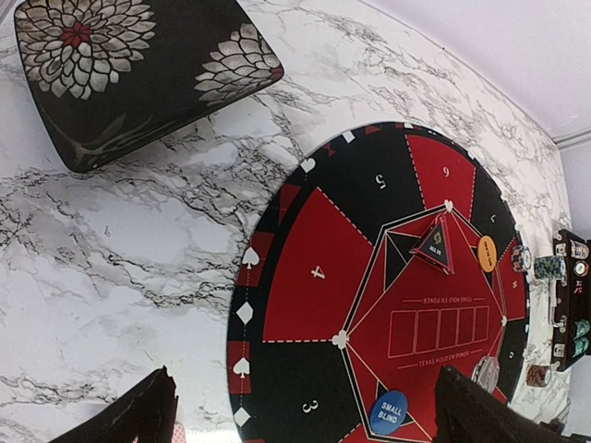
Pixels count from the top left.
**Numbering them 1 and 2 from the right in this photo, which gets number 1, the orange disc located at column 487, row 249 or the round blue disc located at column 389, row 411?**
the orange disc

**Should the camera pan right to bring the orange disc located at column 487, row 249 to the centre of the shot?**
yes

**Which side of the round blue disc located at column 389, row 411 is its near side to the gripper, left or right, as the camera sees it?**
left

